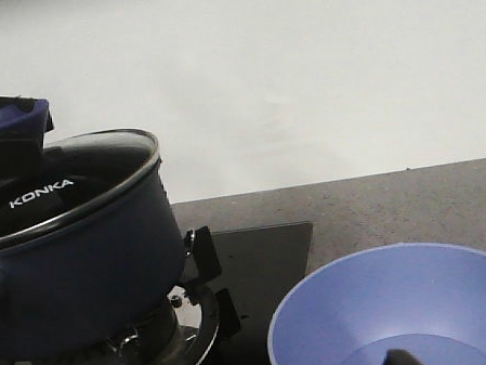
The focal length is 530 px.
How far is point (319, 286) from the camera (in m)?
0.34
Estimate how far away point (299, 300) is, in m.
0.33
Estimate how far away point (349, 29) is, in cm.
54.7
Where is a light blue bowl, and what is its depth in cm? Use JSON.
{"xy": [474, 318], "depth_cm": 33.9}
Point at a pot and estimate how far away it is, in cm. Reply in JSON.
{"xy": [56, 257], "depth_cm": 30.2}
